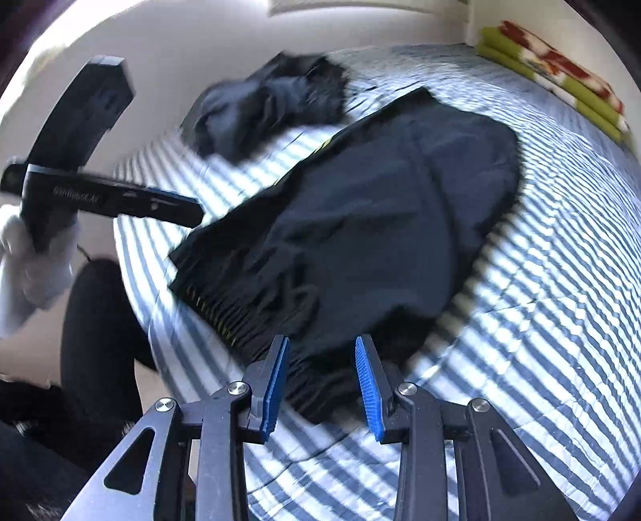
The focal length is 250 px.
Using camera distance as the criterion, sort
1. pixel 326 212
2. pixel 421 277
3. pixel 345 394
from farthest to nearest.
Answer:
pixel 326 212, pixel 421 277, pixel 345 394

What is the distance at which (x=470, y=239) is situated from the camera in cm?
18.4

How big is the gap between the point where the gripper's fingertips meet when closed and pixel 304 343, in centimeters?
4.3

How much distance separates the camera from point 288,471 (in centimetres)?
14.2

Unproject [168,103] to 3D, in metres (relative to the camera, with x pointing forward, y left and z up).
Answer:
(0.393, 0.359, 0.414)

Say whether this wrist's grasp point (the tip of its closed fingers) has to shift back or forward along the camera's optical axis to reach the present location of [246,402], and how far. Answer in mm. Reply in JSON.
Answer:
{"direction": "back", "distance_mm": 58}

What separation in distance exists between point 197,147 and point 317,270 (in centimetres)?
30.6

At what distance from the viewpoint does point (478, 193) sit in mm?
202

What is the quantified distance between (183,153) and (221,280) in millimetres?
344

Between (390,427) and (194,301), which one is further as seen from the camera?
(194,301)

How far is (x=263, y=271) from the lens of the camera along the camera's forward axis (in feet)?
0.68

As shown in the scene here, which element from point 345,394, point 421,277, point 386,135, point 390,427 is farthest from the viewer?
point 386,135

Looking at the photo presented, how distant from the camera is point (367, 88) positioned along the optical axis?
0.37 metres

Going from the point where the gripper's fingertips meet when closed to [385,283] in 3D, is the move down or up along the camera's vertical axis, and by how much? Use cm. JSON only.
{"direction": "up", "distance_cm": 3.2}

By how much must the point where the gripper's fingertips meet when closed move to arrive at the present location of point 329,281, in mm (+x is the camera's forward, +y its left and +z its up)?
(65, -6, 34)

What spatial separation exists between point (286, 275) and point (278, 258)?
0.82 inches

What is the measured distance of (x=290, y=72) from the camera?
33.6 cm

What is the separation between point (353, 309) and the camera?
17.5 cm

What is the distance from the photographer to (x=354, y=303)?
179 millimetres

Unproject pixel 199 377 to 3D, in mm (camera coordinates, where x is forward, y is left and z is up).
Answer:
(184, 104, -85)

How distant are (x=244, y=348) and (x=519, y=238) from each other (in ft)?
0.90

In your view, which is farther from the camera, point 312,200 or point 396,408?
point 312,200

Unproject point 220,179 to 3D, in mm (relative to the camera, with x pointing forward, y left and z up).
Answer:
(305, 139, 138)

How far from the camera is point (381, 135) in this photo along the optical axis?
0.900 ft

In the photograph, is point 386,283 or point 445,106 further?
point 445,106

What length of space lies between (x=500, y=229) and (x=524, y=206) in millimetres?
61

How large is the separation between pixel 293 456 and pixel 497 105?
66.6 cm
